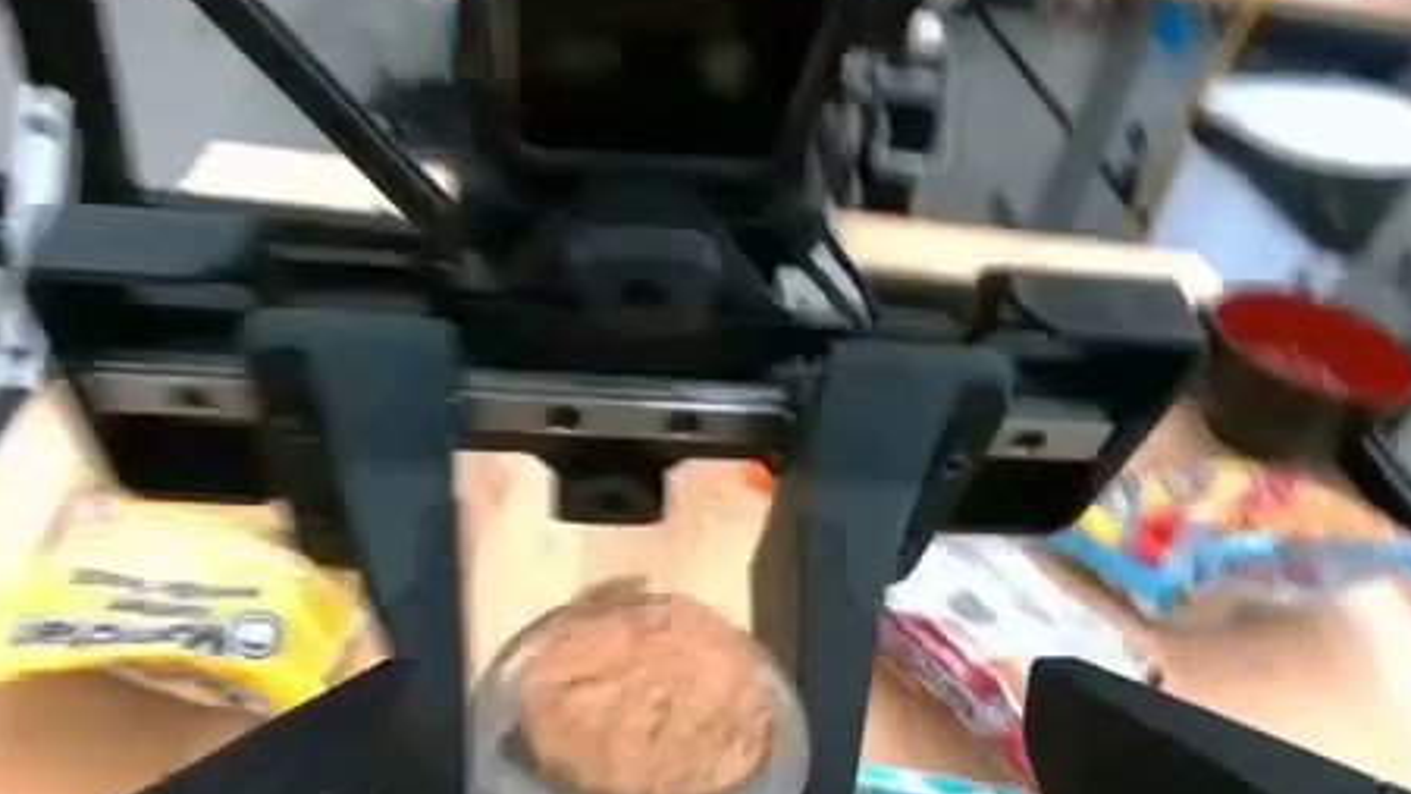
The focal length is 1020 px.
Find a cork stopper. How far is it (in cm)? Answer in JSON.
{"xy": [644, 679], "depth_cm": 12.0}
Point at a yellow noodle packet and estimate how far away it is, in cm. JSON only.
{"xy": [170, 600], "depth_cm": 36.0}
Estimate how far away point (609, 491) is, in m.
0.187
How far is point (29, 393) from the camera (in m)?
0.505
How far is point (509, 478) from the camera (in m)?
0.503
